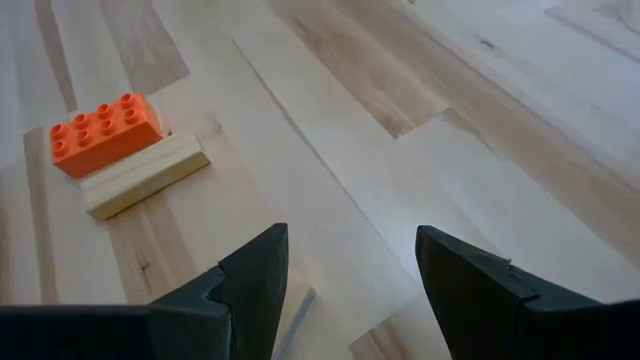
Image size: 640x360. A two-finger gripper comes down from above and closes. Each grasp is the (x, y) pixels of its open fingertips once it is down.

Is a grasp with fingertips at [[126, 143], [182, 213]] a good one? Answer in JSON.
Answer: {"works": false, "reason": "blocked"}

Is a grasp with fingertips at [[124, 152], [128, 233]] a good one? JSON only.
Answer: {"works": false, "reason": "blocked"}

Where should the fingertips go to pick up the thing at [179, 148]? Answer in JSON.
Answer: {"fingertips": [[86, 220], [212, 141]]}

